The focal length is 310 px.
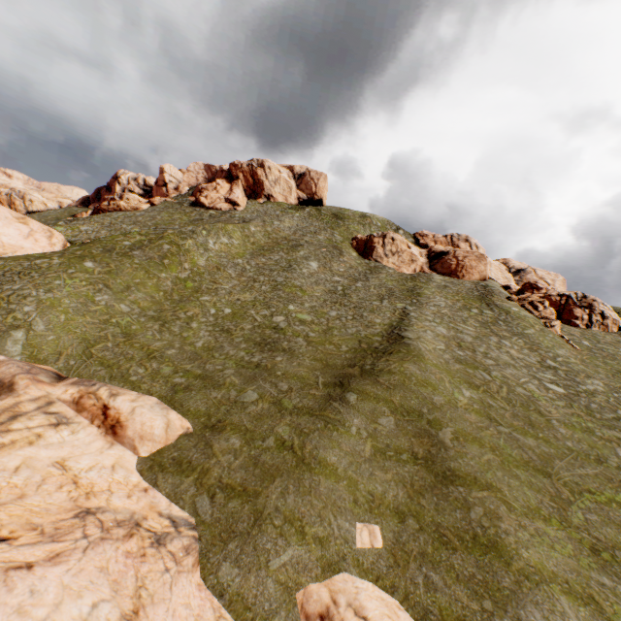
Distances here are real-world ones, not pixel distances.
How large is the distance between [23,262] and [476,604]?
41022 millimetres

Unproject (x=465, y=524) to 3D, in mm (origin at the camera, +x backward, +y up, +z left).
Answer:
(-12883, -8877, -6421)

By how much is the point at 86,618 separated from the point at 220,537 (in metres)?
5.30

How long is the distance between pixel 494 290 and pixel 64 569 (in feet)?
165

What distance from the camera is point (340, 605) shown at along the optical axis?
980 centimetres

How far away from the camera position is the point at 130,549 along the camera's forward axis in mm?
9508

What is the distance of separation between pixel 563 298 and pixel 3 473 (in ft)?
189

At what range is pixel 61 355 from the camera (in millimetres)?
21594

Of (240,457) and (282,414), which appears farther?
(282,414)

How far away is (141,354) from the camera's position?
24062 millimetres

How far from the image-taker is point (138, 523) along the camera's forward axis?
11.0 meters

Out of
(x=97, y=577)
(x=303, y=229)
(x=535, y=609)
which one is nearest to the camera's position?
(x=97, y=577)

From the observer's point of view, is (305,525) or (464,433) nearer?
(305,525)

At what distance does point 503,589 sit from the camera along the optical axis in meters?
10.6

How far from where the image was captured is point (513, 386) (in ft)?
79.2

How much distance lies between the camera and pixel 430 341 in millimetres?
27984

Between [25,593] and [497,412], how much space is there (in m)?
23.1

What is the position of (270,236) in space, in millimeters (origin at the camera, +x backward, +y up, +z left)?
(-58531, 13993, 7591)

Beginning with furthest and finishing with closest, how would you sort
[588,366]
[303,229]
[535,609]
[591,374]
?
1. [303,229]
2. [588,366]
3. [591,374]
4. [535,609]

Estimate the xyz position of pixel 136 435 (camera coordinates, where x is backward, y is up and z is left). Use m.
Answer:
(-15.30, -6.14, 8.58)

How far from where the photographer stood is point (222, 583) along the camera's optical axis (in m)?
10.1

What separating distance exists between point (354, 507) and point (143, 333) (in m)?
22.0

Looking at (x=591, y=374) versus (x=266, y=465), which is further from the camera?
(x=591, y=374)
